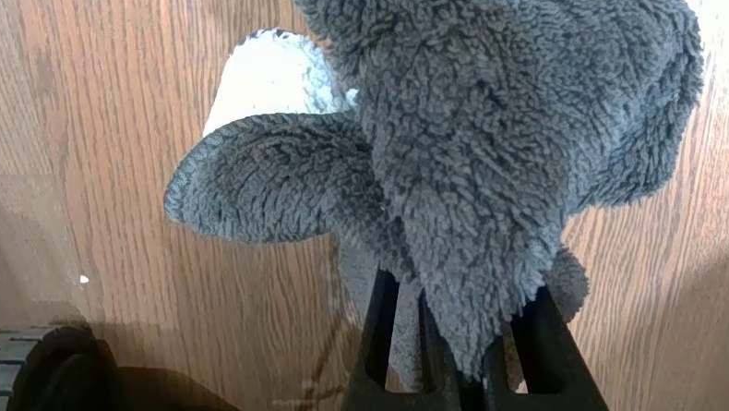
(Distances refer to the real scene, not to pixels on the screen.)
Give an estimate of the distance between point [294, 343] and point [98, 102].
approximately 9.9 inches
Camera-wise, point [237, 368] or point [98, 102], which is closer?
point [98, 102]
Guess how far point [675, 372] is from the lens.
approximately 20.2 inches
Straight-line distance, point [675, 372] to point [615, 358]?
approximately 2.4 inches
